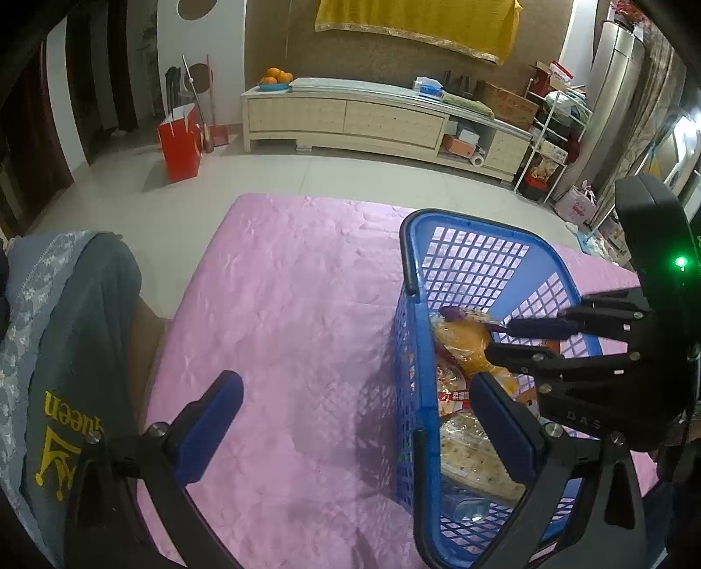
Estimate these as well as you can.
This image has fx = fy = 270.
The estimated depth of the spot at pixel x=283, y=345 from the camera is 26.2cm.
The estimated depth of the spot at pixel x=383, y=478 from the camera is 19.7cm.
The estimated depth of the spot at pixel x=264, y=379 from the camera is 23.8cm.
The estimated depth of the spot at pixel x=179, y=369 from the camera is 22.6cm.
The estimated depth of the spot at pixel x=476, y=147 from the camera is 133.3cm.
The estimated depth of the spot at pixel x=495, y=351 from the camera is 15.5cm.
